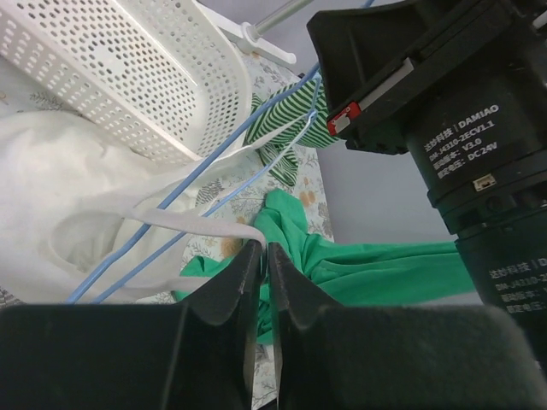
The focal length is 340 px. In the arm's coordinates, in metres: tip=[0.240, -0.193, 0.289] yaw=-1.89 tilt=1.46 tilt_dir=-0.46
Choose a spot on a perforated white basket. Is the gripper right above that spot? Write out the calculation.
Perforated white basket: at (145, 67)
Spot straight below the gripper: (21, 317)
Offset right in the image ≈ 0.036 m
Offset up in the image ≈ 0.348 m
Image right, in the arm's axes = (cos(yaw), sin(yaw)) = (cos(-1.89), sin(-1.89)) = (-0.314, -0.949)
Image up, in the arm's axes = (-sin(yaw), cos(yaw)) = (0.949, -0.314)
Move = offset right * image right + offset up * image up = 0.036 * (-0.314, -0.949) + 0.348 * (0.949, -0.314) = (0.319, -0.143) m
Target = tip + move = (0.240, -0.193) + (0.319, -0.143) = (0.559, -0.336) m
Length of the move = sqrt(0.319^2 + (-0.143)^2) = 0.350 m
Lined up (within 0.02 m)? 0.350 >= 0.02, so no
